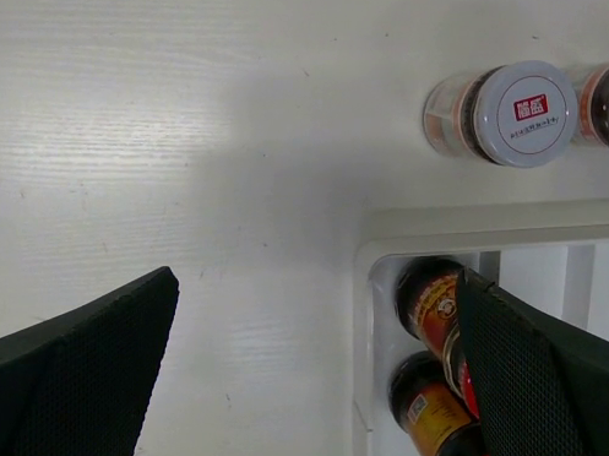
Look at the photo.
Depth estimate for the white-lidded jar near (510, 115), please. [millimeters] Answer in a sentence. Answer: The range from the camera to the white-lidded jar near (510, 115) is 273mm.
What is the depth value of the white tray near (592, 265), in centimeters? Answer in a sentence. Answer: The range from the camera to the white tray near (592, 265) is 40.7cm.
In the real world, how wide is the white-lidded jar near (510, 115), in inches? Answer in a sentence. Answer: The true width of the white-lidded jar near (510, 115) is 2.2in.
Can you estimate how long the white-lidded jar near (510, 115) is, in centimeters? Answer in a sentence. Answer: Measured end to end, the white-lidded jar near (510, 115) is approximately 10.2cm.
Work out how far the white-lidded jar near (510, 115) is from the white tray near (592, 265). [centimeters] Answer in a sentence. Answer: The 3D distance between the white-lidded jar near (510, 115) and the white tray near (592, 265) comes to 20.5cm.
